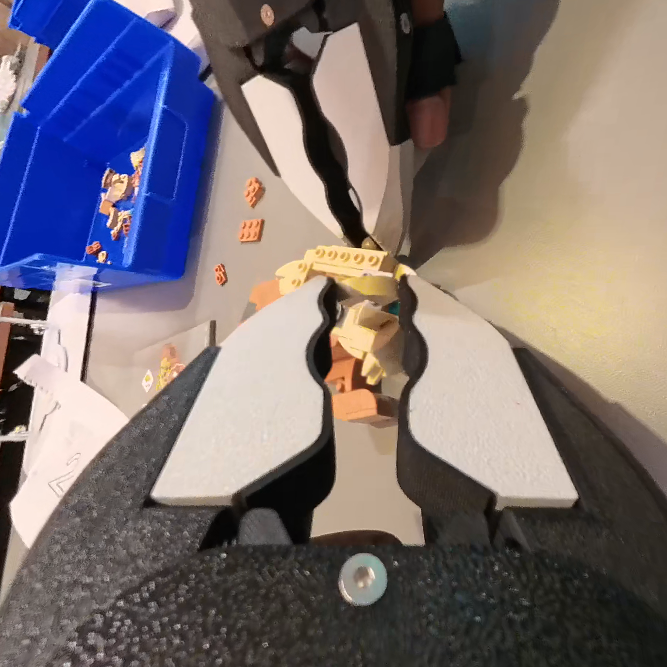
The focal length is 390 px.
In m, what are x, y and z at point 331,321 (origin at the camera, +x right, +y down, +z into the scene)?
(0.001, -0.004, 0.124)

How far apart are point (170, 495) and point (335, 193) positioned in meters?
0.147

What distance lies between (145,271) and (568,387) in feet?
0.991

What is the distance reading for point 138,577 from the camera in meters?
0.057

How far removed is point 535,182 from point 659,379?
92mm

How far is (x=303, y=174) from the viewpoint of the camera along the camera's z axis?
178mm

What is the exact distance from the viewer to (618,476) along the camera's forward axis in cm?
6.2

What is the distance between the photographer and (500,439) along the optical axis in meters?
0.070

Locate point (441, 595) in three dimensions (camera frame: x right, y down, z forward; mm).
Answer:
(14, 32, 48)

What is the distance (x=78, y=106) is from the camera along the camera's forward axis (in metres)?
0.447

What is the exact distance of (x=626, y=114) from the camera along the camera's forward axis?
0.138m

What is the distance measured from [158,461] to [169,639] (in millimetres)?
29

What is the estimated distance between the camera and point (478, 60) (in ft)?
0.612

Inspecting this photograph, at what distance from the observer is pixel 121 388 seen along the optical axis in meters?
0.412

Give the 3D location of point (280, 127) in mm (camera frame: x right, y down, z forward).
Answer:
(-22, -91, 170)

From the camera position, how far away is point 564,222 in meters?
0.149

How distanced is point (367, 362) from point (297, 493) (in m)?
0.096

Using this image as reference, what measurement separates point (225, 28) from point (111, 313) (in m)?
0.380
